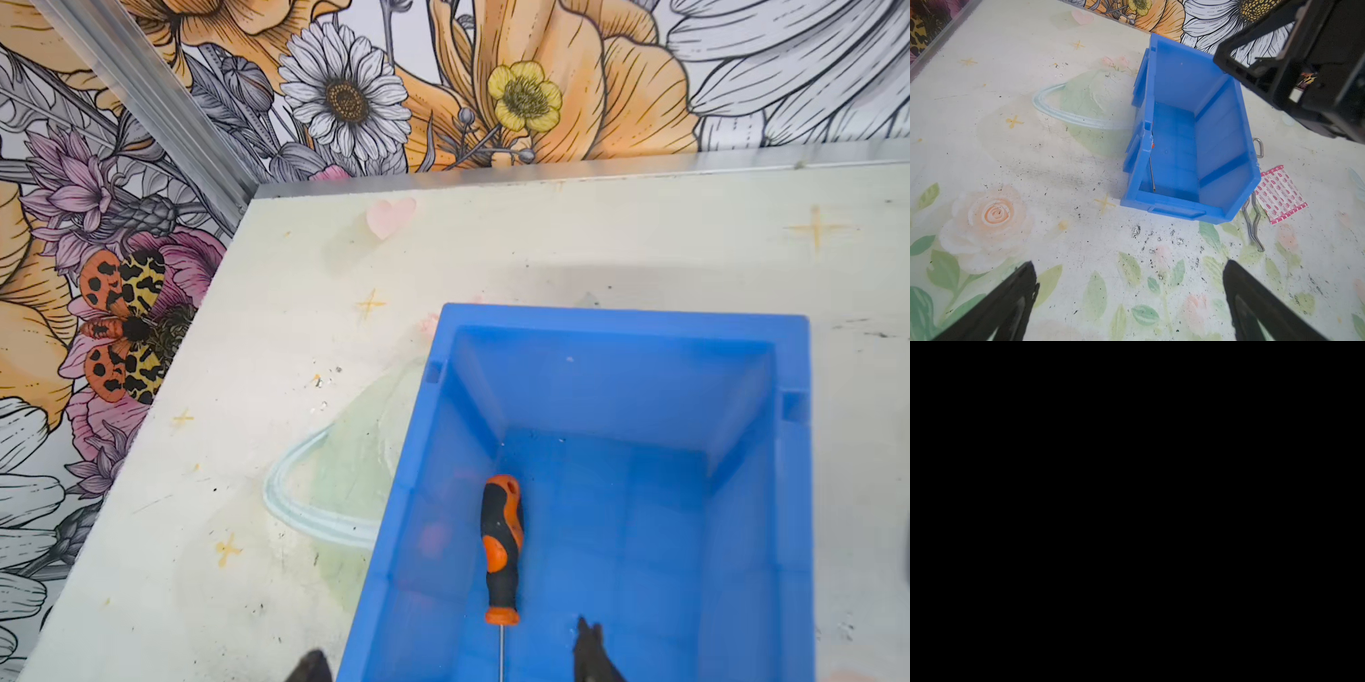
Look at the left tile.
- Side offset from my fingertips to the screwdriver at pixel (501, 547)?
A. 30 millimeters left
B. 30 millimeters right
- B. 30 millimeters right
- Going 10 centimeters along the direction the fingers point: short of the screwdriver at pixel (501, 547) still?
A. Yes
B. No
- A. Yes
